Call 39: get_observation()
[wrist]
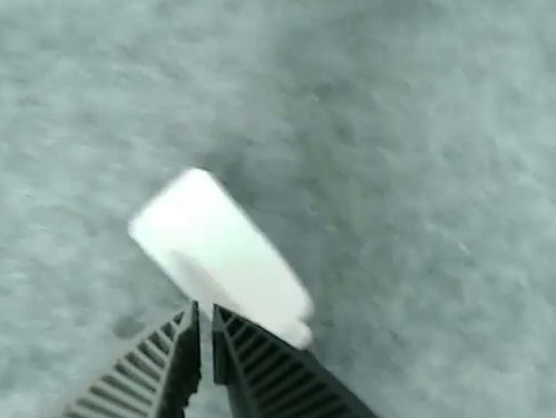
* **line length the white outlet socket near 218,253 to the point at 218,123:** 4 cm.
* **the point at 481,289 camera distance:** 18 cm.
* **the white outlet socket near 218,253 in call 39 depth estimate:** 14 cm.
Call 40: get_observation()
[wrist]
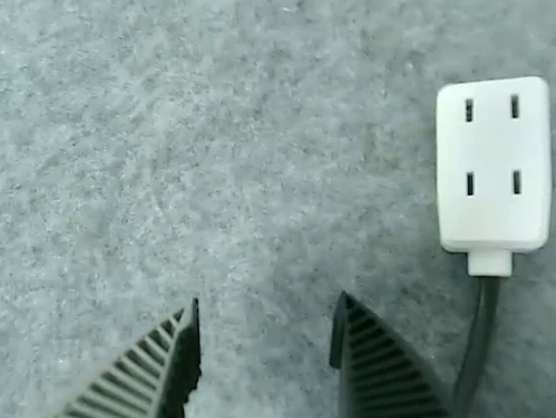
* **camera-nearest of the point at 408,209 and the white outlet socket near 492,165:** The white outlet socket near 492,165.
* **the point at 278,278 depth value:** 17 cm.
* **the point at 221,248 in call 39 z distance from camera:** 14 cm.
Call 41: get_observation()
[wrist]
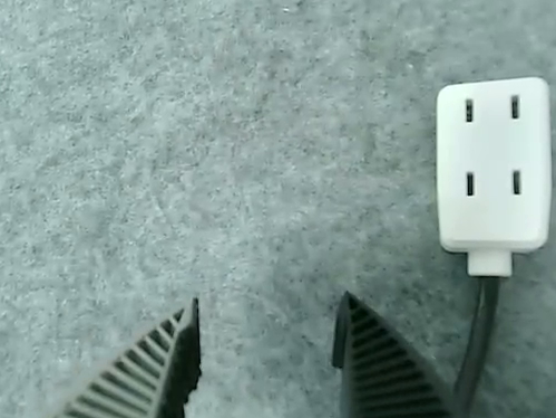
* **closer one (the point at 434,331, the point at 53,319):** The point at 434,331.
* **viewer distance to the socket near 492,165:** 15 cm.
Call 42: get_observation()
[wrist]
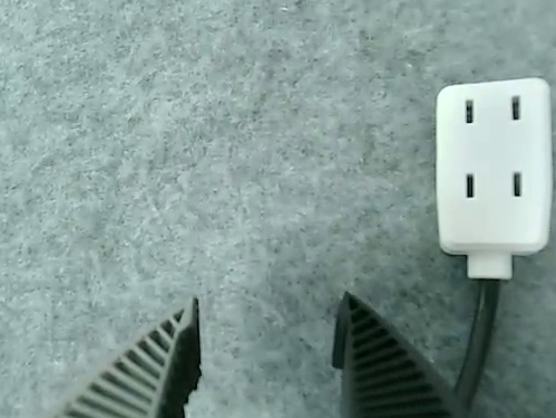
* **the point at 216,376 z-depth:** 16 cm.
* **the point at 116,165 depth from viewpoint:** 20 cm.
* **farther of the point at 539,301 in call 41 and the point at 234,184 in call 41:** The point at 234,184 in call 41.
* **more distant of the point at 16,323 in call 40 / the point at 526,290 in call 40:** The point at 16,323 in call 40.
